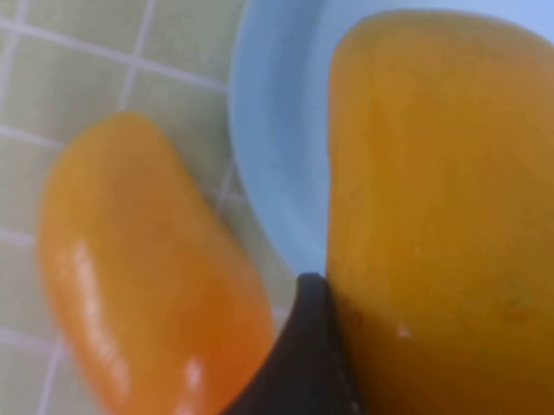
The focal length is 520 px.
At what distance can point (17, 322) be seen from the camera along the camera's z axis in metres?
0.211

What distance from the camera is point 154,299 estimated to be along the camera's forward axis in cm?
17.3

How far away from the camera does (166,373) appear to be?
0.563 feet

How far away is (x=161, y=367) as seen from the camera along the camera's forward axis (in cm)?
17.2

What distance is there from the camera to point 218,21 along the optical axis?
0.206 metres

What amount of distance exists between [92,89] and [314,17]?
0.298 feet

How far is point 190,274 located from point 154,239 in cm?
1.7

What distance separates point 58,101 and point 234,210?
81 millimetres

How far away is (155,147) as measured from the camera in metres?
0.196

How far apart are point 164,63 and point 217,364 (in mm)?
117

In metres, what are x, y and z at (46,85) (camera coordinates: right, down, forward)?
(-0.087, -0.050, 0.206)

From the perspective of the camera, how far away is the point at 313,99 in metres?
0.208

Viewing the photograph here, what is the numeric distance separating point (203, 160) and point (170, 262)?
0.049m

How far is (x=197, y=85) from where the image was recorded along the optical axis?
0.207m

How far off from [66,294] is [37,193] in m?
0.055

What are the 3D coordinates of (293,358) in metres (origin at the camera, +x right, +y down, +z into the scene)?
(0.004, 0.022, 0.080)

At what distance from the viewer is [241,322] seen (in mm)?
184

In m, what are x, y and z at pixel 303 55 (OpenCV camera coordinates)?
(0.013, -0.061, 0.202)
